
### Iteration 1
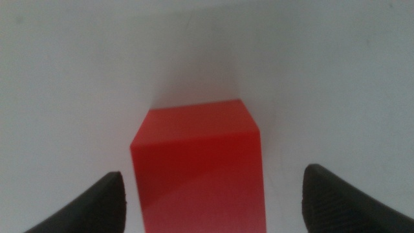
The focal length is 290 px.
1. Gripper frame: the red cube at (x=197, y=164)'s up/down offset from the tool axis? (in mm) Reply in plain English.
It's 14 millimeters up.

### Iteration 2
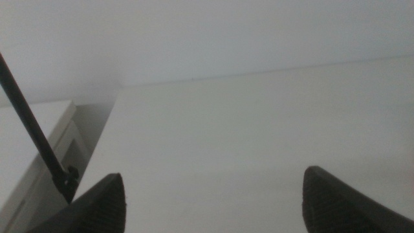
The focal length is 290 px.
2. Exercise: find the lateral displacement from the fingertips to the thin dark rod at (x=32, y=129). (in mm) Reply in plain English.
Best guess: 280 millimeters to the left.

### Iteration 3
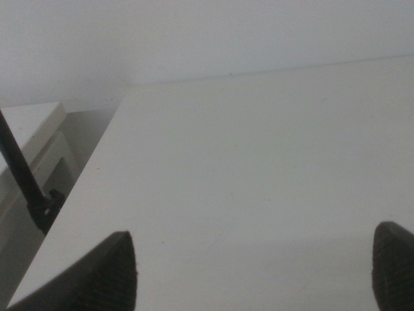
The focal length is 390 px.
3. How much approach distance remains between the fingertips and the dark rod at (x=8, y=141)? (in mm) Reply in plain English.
Around 319 millimeters to go.
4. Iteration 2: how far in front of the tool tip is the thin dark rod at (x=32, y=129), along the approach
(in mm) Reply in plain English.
330 millimeters or so.
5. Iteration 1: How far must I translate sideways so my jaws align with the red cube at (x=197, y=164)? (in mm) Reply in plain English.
That's 8 millimeters to the left.
